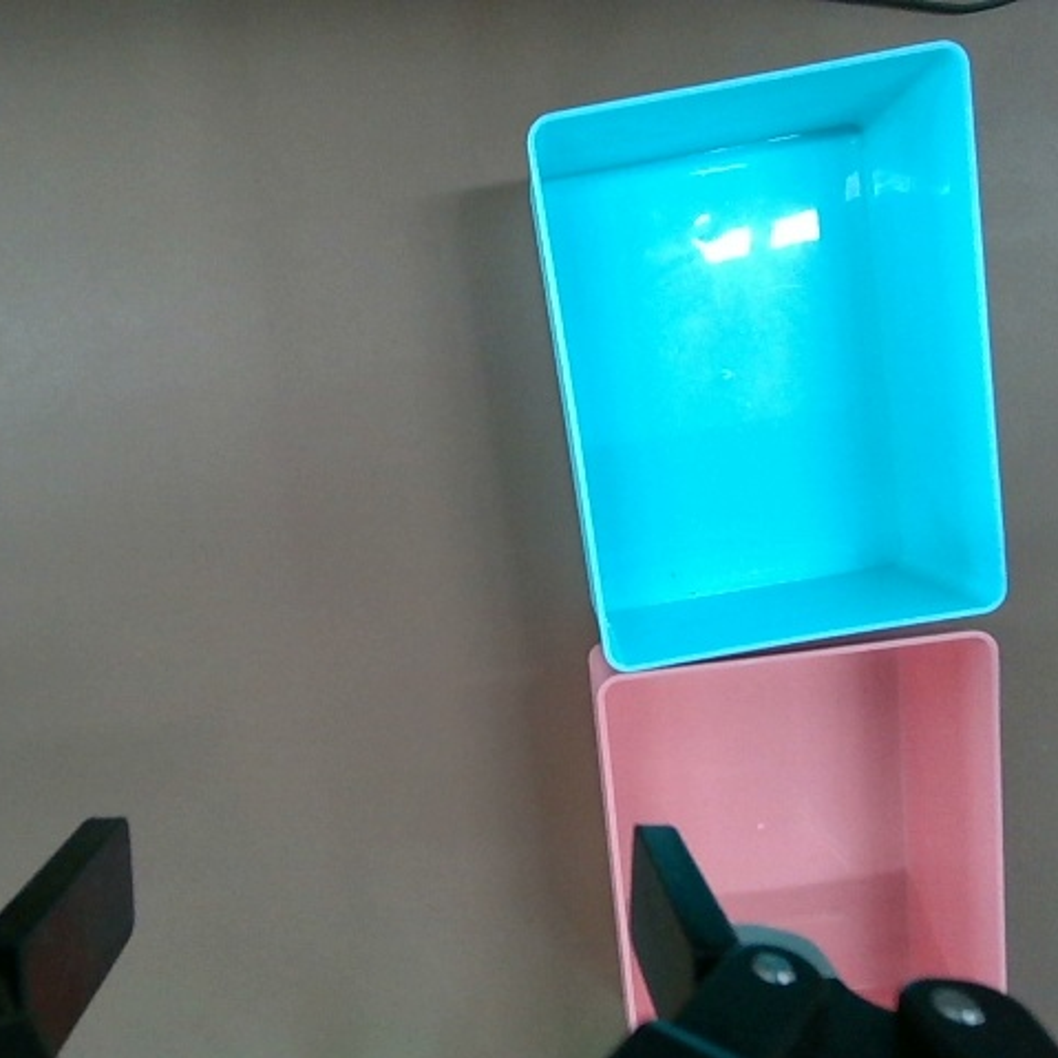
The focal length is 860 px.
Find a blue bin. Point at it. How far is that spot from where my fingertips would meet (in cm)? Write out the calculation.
Where the fingertips would meet: pixel (388, 844), depth ≈ 16.4 cm
Blue bin: pixel (760, 248), depth ≈ 57.8 cm
Forward = object depth - fingertip depth = 57.8 - 16.4 = 41.4 cm
Right of the fingertips ≈ 22.5 cm
Down from the fingertips ≈ -25.4 cm
Total distance = √(forward² + right² + down²) = √(41.4² + 22.5² + (-25.4)²) = 53.5 cm
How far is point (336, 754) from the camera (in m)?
0.619
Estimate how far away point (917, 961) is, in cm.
61.7
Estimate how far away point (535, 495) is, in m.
0.598
